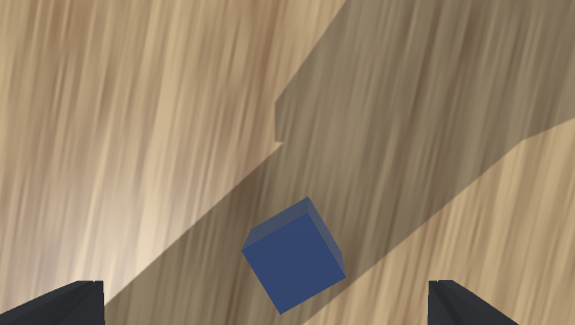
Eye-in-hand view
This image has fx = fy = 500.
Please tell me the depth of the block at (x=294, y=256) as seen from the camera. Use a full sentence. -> Seen from the camera, the block at (x=294, y=256) lies at a depth of 20.4 cm.
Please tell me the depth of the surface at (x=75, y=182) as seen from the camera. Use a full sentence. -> Seen from the camera, the surface at (x=75, y=182) lies at a depth of 23.7 cm.
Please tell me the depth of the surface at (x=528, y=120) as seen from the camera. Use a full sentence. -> Seen from the camera, the surface at (x=528, y=120) lies at a depth of 22.1 cm.
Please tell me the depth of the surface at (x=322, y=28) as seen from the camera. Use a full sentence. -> Seen from the camera, the surface at (x=322, y=28) lies at a depth of 22.0 cm.
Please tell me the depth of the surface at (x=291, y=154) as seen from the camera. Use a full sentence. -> Seen from the camera, the surface at (x=291, y=154) lies at a depth of 22.9 cm.
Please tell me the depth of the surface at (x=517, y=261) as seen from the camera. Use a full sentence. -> Seen from the camera, the surface at (x=517, y=261) lies at a depth of 23.1 cm.
